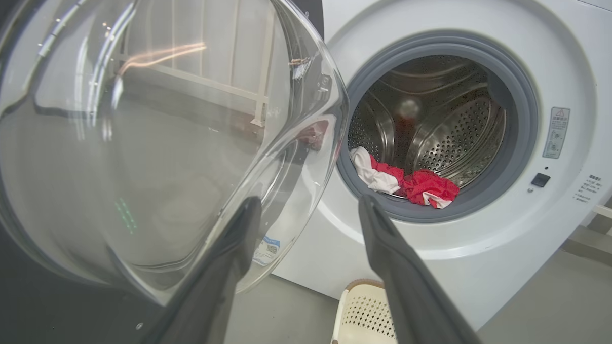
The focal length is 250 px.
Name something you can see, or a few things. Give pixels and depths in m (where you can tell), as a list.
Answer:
- open washing machine door (136, 138)
- basket (364, 315): 0.589 m
- clothes (410, 184): 0.562 m

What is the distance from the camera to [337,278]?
0.602 metres

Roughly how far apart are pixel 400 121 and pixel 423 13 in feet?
1.434

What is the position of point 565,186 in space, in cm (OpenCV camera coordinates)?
(43.9, 2.3, 39.1)

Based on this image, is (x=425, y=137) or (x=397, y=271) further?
(x=425, y=137)

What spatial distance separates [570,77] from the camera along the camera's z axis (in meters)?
0.346

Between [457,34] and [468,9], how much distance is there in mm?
34

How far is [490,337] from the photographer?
652mm

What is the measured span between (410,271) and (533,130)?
0.481m

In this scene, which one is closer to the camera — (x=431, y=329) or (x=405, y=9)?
(x=431, y=329)

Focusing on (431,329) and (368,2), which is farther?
(368,2)

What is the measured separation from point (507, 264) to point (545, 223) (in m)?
0.106

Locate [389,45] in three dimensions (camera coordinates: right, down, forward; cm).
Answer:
(13.8, -20.7, 40.4)

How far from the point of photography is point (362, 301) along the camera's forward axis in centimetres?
57.7

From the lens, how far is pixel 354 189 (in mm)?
517

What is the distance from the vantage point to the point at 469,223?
0.476 m

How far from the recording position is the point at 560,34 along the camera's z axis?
32.7 cm

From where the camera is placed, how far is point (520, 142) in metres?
0.398
